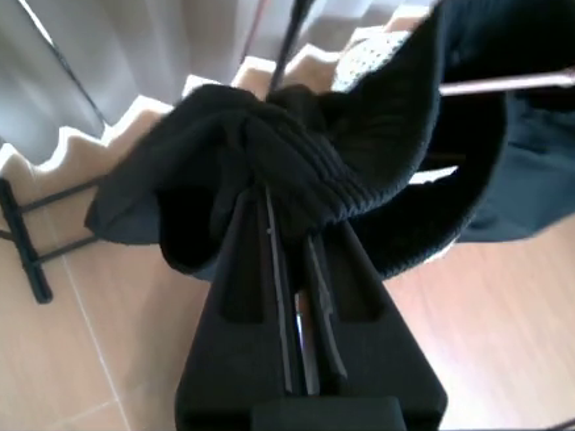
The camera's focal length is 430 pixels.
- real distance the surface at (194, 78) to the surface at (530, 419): 1.5 m
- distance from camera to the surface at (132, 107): 1.3 m
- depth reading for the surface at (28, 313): 1.2 m
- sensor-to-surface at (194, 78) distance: 1.4 m
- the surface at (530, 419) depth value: 1.3 m
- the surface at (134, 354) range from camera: 1.2 m
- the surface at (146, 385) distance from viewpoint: 1.2 m
